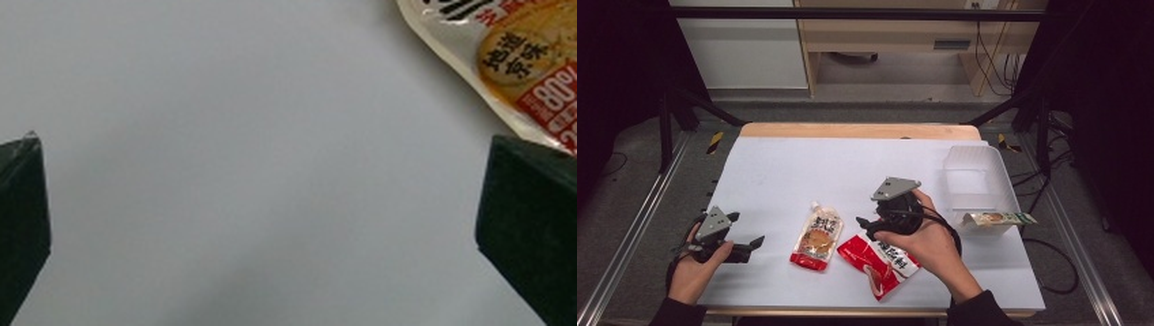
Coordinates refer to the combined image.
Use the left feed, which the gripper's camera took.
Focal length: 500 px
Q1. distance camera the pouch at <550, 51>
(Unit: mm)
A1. It's about 184 mm away.

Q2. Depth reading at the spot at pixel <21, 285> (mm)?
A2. Looks like 82 mm.

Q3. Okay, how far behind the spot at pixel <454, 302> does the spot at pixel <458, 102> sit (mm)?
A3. 41 mm farther.

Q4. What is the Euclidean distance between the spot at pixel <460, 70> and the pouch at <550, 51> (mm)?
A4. It's about 28 mm.

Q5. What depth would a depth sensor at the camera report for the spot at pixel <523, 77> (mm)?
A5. Maybe 183 mm.

